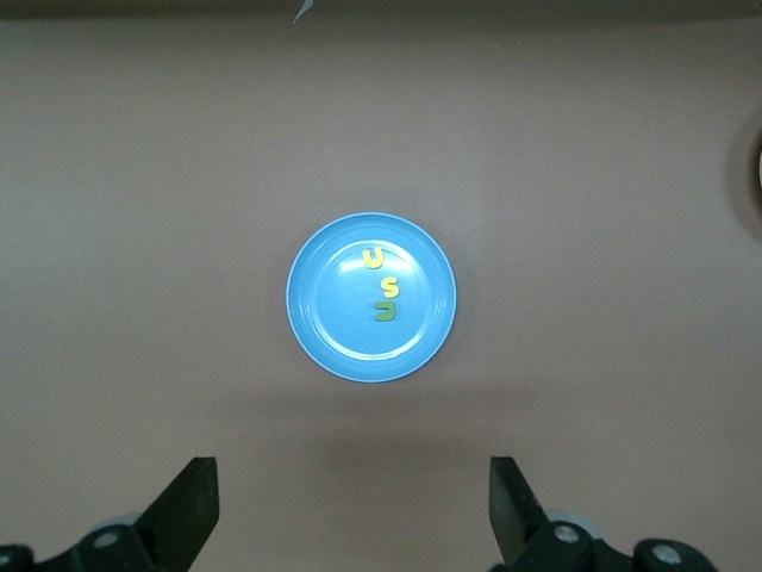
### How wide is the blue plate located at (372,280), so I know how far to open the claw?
19.7 cm

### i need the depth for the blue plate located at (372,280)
55.4 cm

